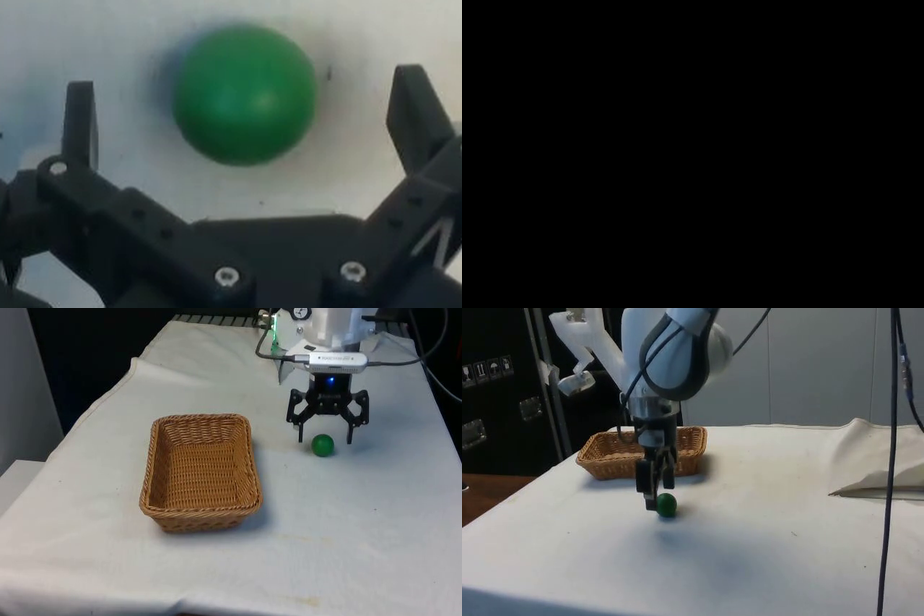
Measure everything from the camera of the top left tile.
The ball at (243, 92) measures 0.044 m across.
